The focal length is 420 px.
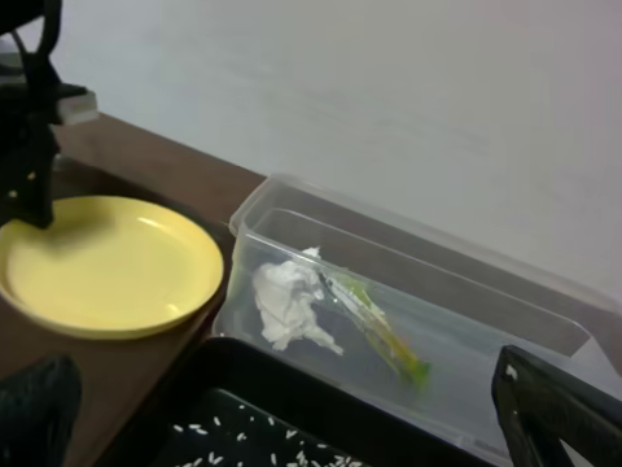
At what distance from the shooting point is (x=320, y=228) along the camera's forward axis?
1.306 feet

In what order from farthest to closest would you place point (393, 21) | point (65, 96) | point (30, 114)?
point (393, 21) → point (65, 96) → point (30, 114)

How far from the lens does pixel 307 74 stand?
569 millimetres

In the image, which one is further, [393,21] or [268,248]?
[393,21]

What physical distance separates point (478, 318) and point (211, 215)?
0.304m

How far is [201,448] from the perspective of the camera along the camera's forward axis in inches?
9.78

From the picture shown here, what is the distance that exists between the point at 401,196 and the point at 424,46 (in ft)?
0.639

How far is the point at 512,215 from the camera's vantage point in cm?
57.9

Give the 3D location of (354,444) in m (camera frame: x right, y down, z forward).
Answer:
(0.028, 0.138, 0.278)

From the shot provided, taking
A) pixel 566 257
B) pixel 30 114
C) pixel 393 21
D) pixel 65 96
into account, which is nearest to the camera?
pixel 30 114

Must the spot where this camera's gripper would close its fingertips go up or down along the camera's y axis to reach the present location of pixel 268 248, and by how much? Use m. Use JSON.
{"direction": "up", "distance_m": 0.024}

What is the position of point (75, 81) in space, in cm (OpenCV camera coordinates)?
(-38.4, -24.9, 65.2)

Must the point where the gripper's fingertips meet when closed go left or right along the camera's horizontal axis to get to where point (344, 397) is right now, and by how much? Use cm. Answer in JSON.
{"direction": "right", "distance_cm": 2.9}

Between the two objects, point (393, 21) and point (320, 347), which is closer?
point (320, 347)

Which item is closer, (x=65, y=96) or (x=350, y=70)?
(x=65, y=96)

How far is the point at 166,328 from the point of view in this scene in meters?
0.313

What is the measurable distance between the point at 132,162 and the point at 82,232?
0.640 feet

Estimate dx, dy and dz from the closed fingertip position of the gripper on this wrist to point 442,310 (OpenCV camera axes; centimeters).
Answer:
(9.4, 1.6, 19.0)

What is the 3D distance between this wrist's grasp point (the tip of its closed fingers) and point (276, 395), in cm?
20.2

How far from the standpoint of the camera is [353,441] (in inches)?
10.95

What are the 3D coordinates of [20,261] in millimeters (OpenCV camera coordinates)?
(-235, 23, 319)

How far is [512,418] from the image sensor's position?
89 mm

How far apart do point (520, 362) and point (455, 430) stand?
262mm

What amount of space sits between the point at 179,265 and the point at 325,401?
0.186 meters

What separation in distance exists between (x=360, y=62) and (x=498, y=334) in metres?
0.395

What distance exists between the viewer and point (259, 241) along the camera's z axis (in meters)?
0.287

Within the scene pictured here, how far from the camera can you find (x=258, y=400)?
28.5cm
